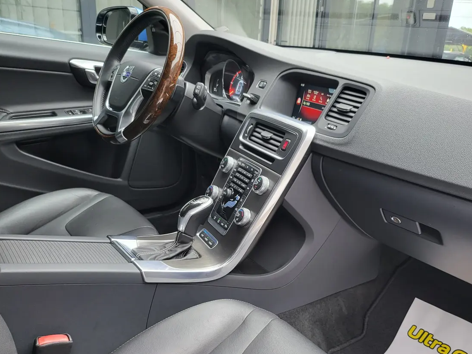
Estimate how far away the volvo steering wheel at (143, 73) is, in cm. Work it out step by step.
Endpoints: (170, 10), (109, 141)
Real size: about 38.3 cm
Apparent size = sqrt((170 - 109)^2 + (141 - 10)^2) = 145 px
Focal length: about 430 px
Distance from the camera = focal length * real size / apparent size = 430 * 38.3 / 145 = 113.6 cm
